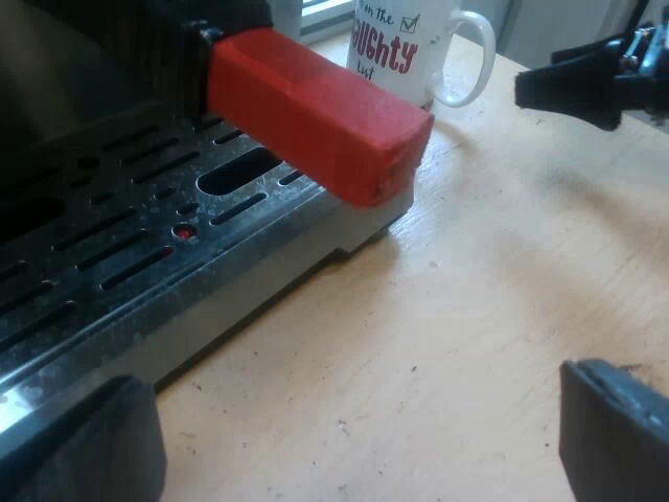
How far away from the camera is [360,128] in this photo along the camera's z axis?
120 millimetres

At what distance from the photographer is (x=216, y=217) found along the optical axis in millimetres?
304

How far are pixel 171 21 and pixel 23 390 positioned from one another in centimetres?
15.0

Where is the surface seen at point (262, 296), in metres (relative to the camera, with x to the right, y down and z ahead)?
(-0.040, 0.015, 0.313)

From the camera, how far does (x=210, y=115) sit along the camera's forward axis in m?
0.142

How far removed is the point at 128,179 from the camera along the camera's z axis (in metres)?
0.311

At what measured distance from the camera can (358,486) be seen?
0.279 metres

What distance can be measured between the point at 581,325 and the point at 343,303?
0.143 metres

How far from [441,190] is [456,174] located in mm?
28

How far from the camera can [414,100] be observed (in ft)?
1.739

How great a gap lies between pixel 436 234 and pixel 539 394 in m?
0.127

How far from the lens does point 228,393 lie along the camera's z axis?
0.301 m

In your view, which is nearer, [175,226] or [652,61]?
[175,226]

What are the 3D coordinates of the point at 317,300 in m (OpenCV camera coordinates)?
(-0.015, 0.019, 0.354)

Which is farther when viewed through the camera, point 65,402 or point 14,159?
point 14,159

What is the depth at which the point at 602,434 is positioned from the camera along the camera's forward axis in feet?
0.338

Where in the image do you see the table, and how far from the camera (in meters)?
[470, 314], 0.368 meters

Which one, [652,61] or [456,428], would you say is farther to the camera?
[652,61]
